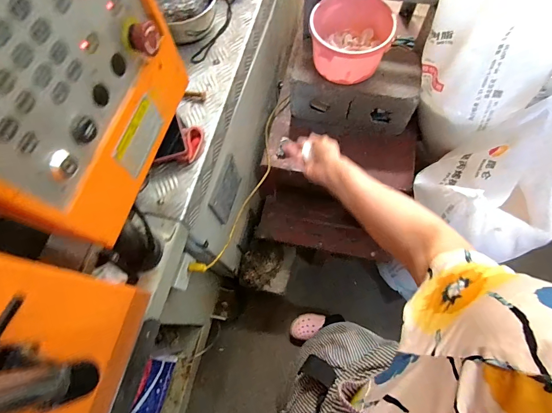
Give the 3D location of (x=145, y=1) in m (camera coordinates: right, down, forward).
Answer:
(-0.152, -0.241, 0.378)

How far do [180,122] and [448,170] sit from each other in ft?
2.359

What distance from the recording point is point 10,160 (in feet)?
0.905

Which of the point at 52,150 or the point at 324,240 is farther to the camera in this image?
the point at 324,240

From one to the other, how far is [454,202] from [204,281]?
872 mm

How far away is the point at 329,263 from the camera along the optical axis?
1264 millimetres

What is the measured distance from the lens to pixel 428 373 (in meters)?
0.220

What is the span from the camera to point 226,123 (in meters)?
0.724

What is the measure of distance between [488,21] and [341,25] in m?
0.374

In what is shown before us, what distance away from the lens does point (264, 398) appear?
1.258 metres

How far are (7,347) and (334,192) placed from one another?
423 millimetres

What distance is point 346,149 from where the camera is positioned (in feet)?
3.351

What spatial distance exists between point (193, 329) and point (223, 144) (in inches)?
29.77

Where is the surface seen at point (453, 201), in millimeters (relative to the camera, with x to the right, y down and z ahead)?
(409, -11, 706)

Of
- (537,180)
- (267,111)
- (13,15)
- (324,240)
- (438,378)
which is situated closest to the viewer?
(438,378)

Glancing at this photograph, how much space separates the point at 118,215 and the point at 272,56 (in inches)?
30.88

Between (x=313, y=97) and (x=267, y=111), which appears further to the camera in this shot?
(x=267, y=111)

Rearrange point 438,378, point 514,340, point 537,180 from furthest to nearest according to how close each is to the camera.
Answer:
point 537,180
point 438,378
point 514,340

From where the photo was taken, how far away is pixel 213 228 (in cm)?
82.1

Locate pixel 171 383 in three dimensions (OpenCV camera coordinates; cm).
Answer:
(-33.4, 57.5, 104.5)

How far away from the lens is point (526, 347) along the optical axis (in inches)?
6.22

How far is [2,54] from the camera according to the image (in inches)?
9.95

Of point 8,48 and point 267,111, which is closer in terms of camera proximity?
point 8,48
